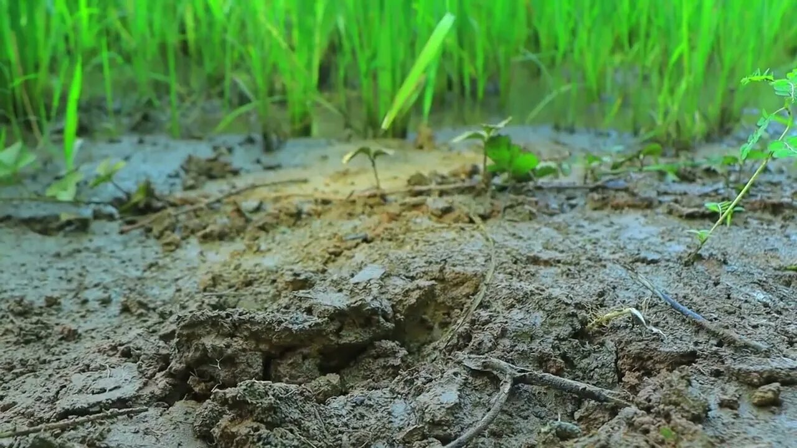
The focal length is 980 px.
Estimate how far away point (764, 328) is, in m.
0.553
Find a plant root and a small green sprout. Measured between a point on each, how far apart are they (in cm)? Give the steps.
Plant root: pixel (694, 315), depth: about 56.2 cm
Small green sprout: pixel (484, 139), depth: about 76.0 cm
Gap in the image plane: about 15.7 cm
Depth gap = 76.0 - 56.2 = 19.8 cm
Straight-line distance = sqrt(gap in the image plane^2 + depth gap^2) = sqrt(15.7^2 + 19.8^2) = 25.3 cm
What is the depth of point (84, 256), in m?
0.753
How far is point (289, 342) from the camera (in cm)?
56.5
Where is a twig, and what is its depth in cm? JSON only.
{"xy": [205, 203], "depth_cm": 83.5}
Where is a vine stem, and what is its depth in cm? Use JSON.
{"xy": [739, 197], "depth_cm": 59.2}
